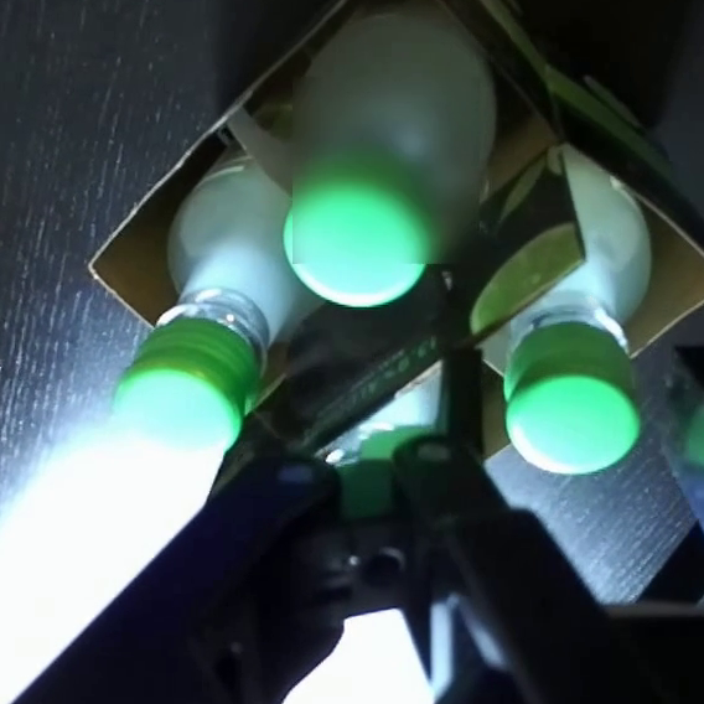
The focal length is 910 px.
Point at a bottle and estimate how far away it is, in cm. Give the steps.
Location: (397, 105)
Edges: (302, 149), (486, 163)
Size in pixels = √((486 − 302)² + (163 − 149)²) = 185 px
Real size ≈ 4.0 cm
Distance from the camera = focal length × real size / size in pixels = 910 × 4.0 / 185 = 19.7 cm
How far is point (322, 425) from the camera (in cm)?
17.0
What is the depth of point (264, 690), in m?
0.107
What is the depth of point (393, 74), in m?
0.194
